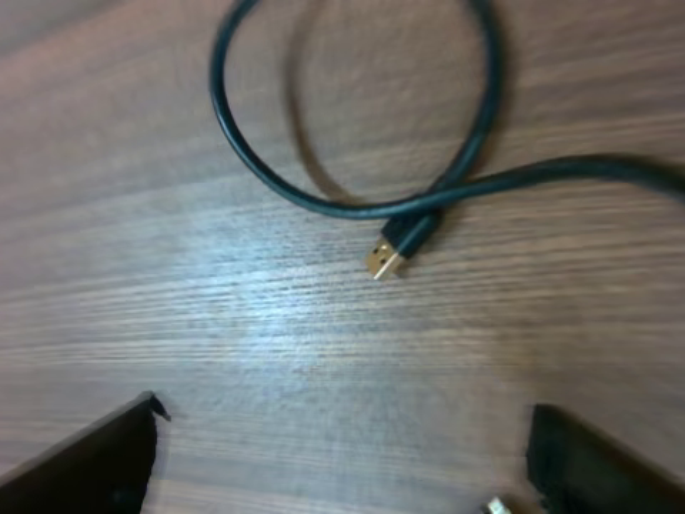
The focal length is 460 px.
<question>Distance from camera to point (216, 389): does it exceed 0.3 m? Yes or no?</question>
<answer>No</answer>
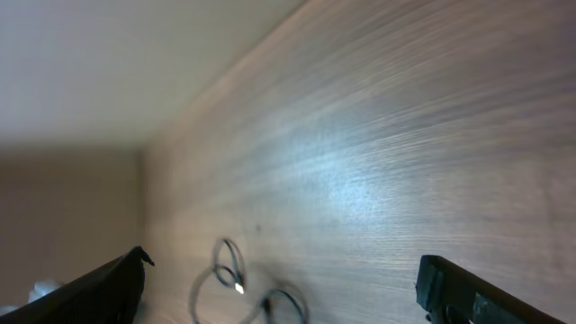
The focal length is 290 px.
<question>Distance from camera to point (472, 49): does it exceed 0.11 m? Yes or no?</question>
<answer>Yes</answer>
